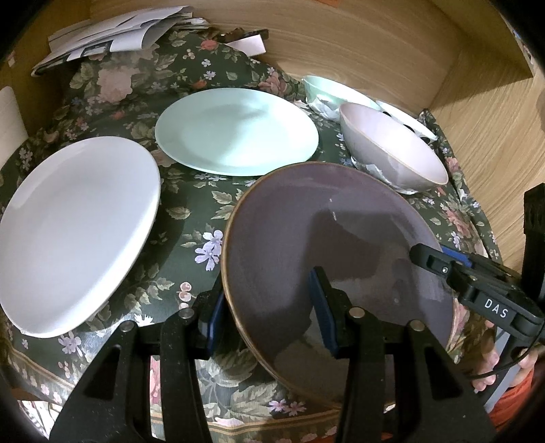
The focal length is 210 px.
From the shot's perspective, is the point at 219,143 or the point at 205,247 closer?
the point at 205,247

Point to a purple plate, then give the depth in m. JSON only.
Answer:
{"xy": [306, 232], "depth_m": 0.146}

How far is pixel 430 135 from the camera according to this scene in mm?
319

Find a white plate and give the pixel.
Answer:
(74, 232)

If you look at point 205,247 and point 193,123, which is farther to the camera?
point 193,123

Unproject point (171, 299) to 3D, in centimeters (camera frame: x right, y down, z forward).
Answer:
(-6.0, 4.7, 10.7)

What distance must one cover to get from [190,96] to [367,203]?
0.252m

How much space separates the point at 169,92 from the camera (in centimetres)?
21.9

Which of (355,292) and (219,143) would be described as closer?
(355,292)

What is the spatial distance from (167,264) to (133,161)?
0.100 metres

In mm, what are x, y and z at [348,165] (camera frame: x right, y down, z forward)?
(90, -63, 231)

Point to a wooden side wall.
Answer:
(483, 142)

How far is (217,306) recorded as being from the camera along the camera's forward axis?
0.083 m

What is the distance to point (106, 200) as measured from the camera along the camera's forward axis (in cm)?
13.1

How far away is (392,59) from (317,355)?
503mm

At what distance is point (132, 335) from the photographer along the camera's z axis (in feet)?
0.190

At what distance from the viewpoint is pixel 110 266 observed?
0.327 ft

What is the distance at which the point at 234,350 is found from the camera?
99mm

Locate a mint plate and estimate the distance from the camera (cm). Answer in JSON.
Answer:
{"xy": [235, 128], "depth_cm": 22.5}

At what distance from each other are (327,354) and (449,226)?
0.798 feet

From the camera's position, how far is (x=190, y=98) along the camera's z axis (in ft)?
0.751
